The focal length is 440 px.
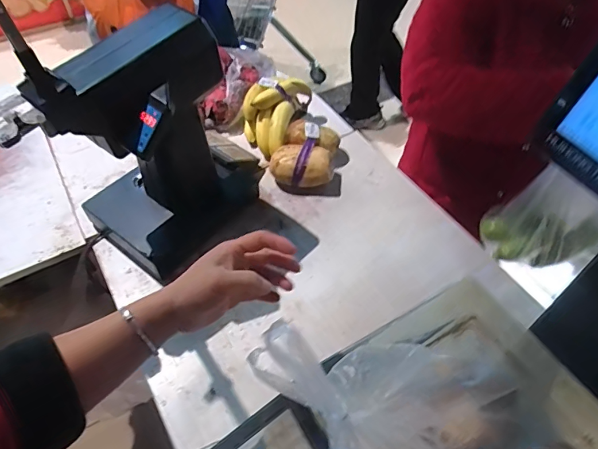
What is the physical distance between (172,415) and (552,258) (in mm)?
771

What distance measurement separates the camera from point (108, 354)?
1.344 feet

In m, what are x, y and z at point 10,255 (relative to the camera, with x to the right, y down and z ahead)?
(-0.528, 0.056, 0.813)

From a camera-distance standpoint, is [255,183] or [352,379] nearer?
[352,379]

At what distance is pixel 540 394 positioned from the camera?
0.518m

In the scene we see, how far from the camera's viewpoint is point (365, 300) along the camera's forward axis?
0.780 m

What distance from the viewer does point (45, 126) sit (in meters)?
0.547

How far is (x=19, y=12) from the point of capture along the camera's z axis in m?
2.326

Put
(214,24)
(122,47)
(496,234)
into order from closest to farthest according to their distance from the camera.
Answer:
(122,47) → (496,234) → (214,24)

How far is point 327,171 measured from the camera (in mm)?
882

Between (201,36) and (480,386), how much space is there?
0.565m

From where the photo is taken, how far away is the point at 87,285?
93.9 centimetres

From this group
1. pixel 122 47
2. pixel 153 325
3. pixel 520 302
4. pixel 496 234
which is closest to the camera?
pixel 153 325

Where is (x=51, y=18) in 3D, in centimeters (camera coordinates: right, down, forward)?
(-133.1, -110.6, 238.7)

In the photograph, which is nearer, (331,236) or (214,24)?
(331,236)

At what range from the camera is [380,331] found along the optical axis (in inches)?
22.32

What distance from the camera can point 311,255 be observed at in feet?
2.682

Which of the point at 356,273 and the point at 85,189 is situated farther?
the point at 85,189

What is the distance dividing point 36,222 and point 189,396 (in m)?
0.480

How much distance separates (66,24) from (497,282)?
2.611 meters

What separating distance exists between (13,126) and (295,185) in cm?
49.0

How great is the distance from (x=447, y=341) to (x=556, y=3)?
0.598 metres

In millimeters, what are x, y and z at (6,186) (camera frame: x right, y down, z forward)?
(-609, -79, 923)
